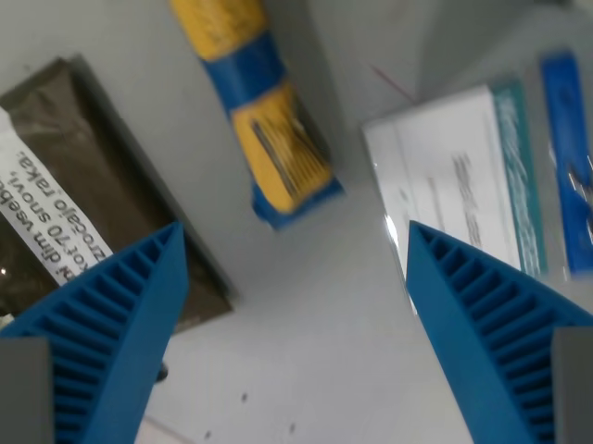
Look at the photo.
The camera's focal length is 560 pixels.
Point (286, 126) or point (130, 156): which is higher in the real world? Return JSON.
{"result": "point (286, 126)"}
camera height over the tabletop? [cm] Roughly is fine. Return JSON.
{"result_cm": 26}
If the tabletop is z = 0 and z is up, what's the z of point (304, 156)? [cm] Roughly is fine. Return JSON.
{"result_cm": 3}
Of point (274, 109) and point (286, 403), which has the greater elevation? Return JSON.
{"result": "point (274, 109)"}
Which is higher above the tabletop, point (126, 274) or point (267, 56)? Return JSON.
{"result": "point (126, 274)"}
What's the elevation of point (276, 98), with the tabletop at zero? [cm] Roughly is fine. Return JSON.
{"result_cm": 3}
